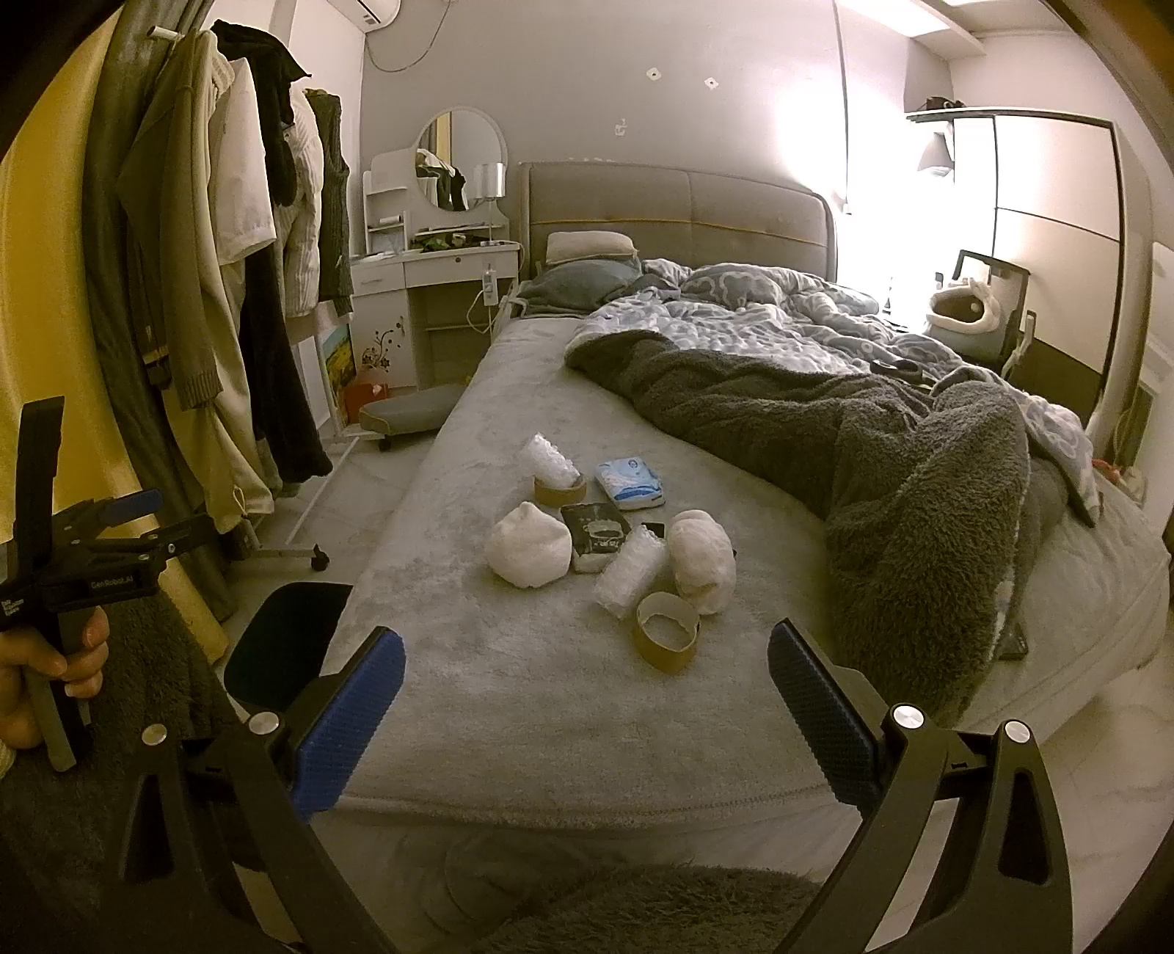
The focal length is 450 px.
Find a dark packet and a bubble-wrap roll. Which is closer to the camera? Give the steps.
Dark packet: at (596, 532), depth ≈ 37.4 cm
Bubble-wrap roll: at (629, 576), depth ≈ 31.1 cm
Compare the depths: 31.1 < 37.4
Answer: bubble-wrap roll
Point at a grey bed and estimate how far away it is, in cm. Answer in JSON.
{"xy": [454, 661], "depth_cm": 28.0}
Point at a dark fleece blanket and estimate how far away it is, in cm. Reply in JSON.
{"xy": [866, 455], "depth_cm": 31.1}
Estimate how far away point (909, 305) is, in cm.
174.6
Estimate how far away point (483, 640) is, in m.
0.297
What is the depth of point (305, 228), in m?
0.855
